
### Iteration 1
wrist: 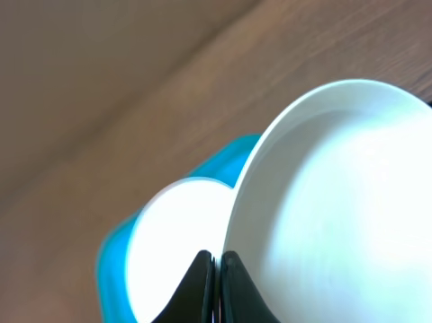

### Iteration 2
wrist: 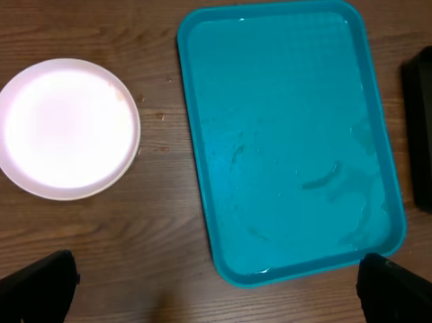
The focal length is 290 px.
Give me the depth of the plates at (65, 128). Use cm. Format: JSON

{"estimate_cm": 39.6}

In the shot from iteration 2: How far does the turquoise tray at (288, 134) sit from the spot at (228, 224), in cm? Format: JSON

{"estimate_cm": 16.2}

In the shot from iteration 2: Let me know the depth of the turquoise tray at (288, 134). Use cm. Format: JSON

{"estimate_cm": 44.8}

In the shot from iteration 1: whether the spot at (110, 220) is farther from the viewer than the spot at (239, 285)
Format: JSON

{"estimate": true}

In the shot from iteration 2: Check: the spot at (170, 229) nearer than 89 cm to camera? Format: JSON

{"estimate": true}

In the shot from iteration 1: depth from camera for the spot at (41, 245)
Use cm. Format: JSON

{"estimate_cm": 53.2}

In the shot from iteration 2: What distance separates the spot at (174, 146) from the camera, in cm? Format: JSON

{"estimate_cm": 42.4}

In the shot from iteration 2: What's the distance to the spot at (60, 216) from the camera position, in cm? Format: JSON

{"estimate_cm": 39.2}

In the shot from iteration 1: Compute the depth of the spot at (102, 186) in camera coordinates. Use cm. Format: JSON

{"estimate_cm": 49.8}

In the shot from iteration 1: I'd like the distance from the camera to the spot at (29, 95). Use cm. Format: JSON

{"estimate_cm": 45.2}

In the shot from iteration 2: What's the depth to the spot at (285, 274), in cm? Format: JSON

{"estimate_cm": 41.9}

